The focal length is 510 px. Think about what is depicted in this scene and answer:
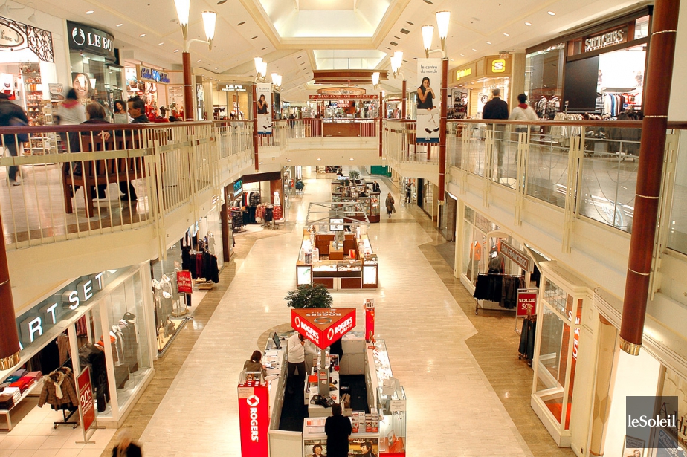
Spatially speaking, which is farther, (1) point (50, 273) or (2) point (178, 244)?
(2) point (178, 244)

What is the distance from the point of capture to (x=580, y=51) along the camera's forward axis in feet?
38.6

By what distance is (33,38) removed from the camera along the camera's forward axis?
958cm

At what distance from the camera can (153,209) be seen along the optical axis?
221 inches

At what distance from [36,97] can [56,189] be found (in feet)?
15.4

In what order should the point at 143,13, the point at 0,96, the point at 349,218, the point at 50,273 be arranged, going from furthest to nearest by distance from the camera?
the point at 349,218
the point at 143,13
the point at 0,96
the point at 50,273

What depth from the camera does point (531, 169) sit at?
21.9ft

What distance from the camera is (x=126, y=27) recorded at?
11.9 metres

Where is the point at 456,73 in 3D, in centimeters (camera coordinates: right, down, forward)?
(450, -620, 2027)

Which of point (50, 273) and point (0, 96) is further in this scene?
point (0, 96)

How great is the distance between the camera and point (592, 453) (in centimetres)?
667

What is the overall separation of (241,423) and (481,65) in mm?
14123

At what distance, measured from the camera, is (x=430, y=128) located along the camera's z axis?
957 centimetres

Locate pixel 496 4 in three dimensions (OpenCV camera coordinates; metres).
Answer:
(3.36, -4.94, 11.16)

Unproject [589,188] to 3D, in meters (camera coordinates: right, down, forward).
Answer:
(2.54, -0.41, 5.25)

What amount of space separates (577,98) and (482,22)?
304 centimetres

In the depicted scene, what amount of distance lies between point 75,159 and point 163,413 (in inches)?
196

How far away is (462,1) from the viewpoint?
11820 millimetres

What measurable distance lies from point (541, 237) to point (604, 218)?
1.30 metres

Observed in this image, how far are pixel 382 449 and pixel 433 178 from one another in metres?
7.65

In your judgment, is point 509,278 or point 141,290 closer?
point 141,290

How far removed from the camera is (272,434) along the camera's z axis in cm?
666

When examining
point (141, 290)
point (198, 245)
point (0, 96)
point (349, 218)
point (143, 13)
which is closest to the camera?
point (0, 96)
